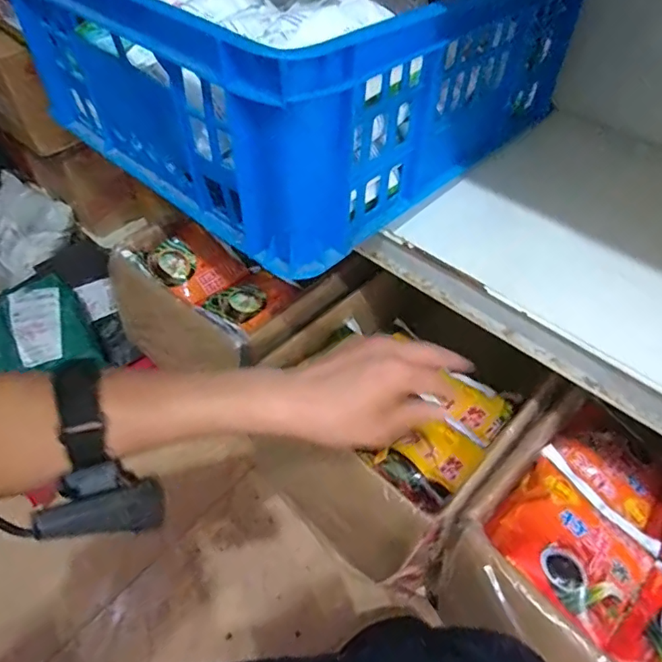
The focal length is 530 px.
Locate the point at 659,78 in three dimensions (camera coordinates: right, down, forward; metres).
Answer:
(0.397, -0.305, 0.593)

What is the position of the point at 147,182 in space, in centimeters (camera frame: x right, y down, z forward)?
(-17.8, -14.5, 51.6)

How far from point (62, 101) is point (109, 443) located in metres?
0.398

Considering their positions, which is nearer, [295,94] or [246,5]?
[295,94]

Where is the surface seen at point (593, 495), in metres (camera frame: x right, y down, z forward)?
(0.254, 0.158, 0.503)

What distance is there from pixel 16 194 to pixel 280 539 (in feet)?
2.850

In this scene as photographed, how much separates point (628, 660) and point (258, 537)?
54.4cm

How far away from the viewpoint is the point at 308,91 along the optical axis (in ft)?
1.043

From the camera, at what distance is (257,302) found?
66.7cm

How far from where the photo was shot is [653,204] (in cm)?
66.4

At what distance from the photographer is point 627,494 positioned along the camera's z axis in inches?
21.23

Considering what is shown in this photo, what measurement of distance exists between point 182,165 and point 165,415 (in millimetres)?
232

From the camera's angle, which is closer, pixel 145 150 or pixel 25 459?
pixel 25 459

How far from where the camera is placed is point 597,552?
45.1 cm

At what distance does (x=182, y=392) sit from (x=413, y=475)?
271 millimetres

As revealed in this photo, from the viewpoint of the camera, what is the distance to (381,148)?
1.397 ft

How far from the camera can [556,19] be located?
20.69 inches

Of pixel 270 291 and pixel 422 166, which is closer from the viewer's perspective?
pixel 422 166

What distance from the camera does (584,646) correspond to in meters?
0.397

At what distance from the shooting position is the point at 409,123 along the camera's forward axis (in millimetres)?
438

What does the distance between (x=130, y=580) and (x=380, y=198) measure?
2.228ft

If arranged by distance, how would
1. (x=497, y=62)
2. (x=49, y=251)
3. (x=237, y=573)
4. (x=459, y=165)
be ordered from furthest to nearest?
(x=49, y=251), (x=237, y=573), (x=459, y=165), (x=497, y=62)

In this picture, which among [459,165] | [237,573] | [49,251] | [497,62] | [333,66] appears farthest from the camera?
[49,251]
